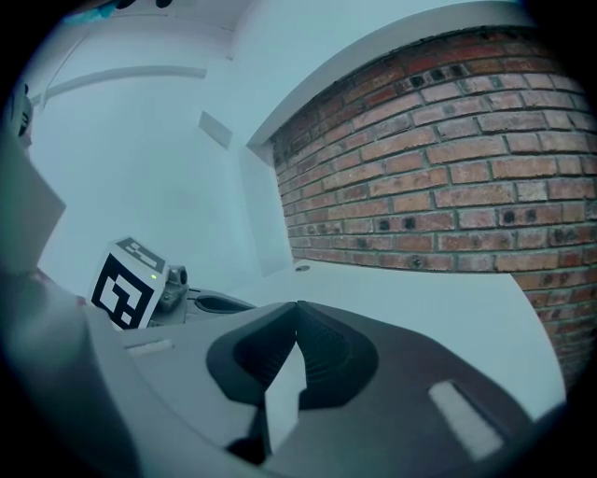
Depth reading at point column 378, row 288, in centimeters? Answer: Somewhere near 33.8 centimetres.
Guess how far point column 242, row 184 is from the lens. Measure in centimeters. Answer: 65.0 centimetres, roughly.
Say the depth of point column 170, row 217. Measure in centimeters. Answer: It's about 53.3 centimetres away.
